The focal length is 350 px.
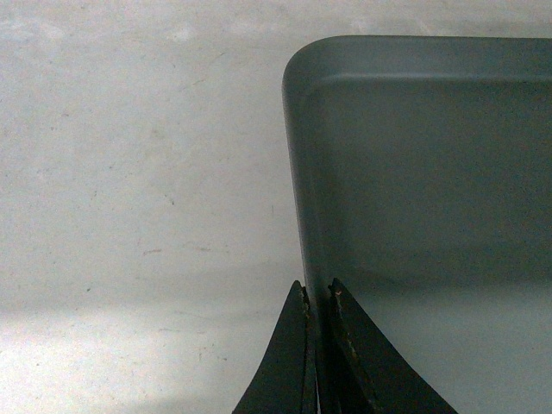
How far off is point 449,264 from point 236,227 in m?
0.073

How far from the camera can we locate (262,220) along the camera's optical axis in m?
0.128

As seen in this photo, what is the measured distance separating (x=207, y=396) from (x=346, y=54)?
0.464 ft

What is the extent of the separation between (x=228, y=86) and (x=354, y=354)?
137 millimetres

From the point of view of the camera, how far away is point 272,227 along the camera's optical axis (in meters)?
0.127

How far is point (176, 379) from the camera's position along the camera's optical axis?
0.098 metres

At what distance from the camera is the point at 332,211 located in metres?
0.120

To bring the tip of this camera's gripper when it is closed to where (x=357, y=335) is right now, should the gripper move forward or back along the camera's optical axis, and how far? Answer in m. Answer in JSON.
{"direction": "back", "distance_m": 0.026}

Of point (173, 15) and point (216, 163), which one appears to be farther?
point (173, 15)

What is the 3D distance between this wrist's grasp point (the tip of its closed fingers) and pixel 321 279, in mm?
9

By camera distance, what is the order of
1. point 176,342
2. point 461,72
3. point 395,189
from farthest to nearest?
point 461,72 > point 395,189 > point 176,342

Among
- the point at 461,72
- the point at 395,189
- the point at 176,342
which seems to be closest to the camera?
the point at 176,342

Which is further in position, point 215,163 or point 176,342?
point 215,163

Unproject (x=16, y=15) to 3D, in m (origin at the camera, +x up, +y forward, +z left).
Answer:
(0.101, 0.177, 0.135)

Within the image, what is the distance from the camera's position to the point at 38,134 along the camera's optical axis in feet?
0.476

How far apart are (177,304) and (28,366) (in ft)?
0.143

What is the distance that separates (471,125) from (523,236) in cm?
5.6

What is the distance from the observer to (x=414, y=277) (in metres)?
0.109

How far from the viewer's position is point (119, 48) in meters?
0.175

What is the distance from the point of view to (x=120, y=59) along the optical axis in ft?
0.562

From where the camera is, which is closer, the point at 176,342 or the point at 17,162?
the point at 176,342

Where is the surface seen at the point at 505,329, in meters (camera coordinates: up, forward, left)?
(-0.035, 0.103, -0.067)

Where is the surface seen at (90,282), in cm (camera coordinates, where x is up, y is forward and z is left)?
(-2.3, 11.3, 6.3)

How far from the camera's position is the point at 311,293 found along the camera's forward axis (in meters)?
0.093

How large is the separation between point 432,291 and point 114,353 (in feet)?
0.319

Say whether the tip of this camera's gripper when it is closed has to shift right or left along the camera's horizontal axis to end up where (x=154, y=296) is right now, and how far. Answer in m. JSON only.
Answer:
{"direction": "left", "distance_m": 0.050}

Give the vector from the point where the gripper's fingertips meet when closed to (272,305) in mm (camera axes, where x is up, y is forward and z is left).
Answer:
(-7, 10, 12)
